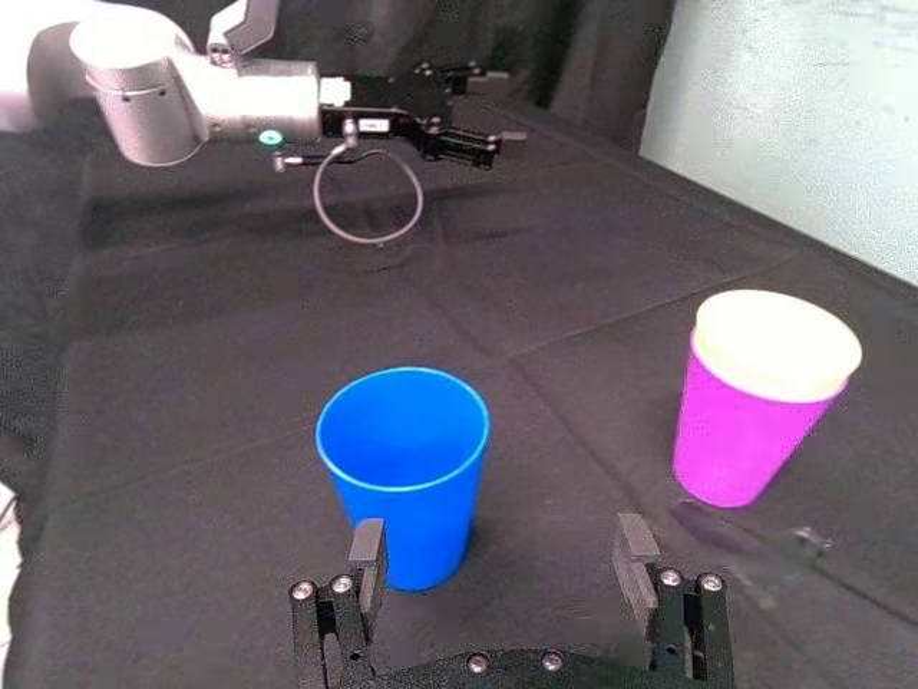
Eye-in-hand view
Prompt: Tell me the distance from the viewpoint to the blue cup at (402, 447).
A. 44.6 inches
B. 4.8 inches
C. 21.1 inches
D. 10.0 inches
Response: D

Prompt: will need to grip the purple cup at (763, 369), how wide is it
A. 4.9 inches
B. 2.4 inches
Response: B

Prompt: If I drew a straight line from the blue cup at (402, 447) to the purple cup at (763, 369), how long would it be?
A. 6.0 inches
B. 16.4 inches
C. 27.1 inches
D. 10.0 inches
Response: A

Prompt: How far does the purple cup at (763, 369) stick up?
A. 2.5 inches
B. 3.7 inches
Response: B

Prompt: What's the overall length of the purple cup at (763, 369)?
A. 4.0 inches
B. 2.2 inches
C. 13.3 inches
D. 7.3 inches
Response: A

